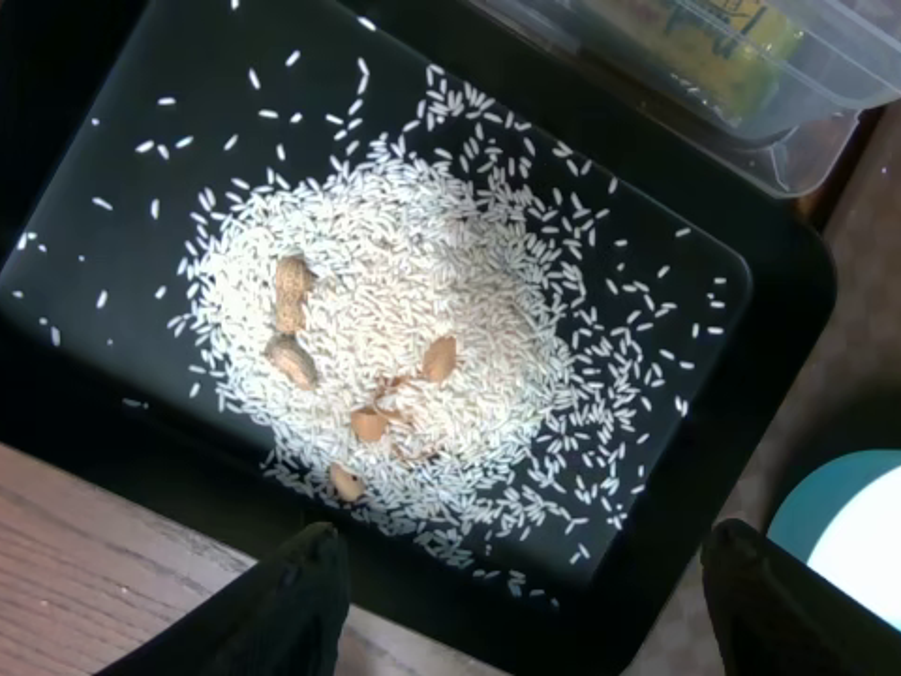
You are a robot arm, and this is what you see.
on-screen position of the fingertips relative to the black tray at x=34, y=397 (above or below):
Below.
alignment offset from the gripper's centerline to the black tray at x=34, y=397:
16.7 cm left; 3.7 cm down.
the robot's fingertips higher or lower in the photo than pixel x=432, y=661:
Higher.
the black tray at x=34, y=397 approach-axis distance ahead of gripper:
10.7 cm.
